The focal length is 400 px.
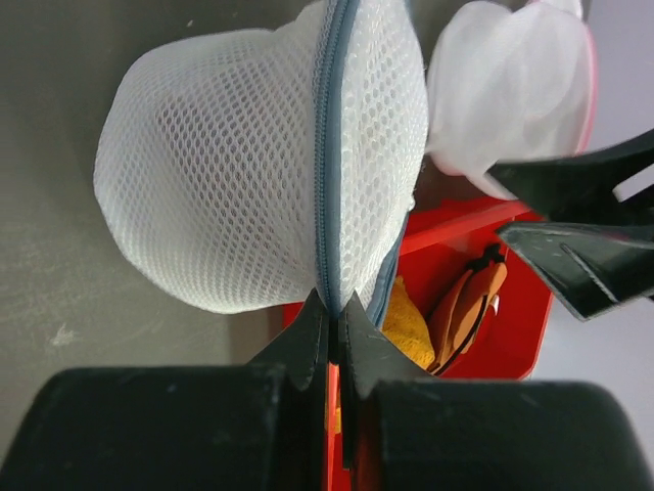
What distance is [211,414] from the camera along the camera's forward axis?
3.2cm

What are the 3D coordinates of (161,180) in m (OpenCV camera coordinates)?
(-0.068, -0.026, 0.160)

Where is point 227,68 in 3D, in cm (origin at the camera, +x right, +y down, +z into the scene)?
(-3.9, -6.6, 14.8)

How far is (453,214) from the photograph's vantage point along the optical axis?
38.0 cm

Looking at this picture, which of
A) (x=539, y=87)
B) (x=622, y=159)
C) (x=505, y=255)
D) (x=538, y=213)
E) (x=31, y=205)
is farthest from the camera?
(x=505, y=255)

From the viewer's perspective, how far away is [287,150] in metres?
0.126

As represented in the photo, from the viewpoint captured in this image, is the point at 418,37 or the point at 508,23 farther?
the point at 418,37

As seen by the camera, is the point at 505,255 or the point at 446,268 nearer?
the point at 446,268

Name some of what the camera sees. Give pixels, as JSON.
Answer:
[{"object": "mesh laundry bag", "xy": [235, 174]}]

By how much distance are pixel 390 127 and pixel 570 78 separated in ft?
0.954

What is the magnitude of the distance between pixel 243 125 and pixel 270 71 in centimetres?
2.0

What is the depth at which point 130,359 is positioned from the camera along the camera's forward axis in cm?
26.5

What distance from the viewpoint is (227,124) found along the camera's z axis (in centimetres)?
13.9

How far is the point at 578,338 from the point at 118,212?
862mm

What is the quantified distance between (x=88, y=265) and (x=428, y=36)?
0.332 meters

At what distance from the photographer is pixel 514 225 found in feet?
0.769

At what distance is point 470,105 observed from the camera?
348 mm

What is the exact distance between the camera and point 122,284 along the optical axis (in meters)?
0.247
